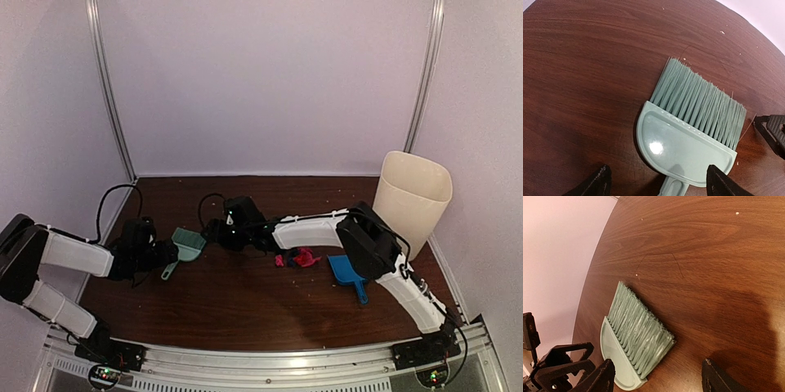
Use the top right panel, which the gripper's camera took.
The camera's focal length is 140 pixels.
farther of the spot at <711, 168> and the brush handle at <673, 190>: brush handle at <673, 190>
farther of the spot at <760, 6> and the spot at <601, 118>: spot at <760, 6>
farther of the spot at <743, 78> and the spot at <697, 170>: spot at <743, 78>
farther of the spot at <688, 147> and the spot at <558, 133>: spot at <688, 147>
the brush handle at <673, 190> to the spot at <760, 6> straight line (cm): 53
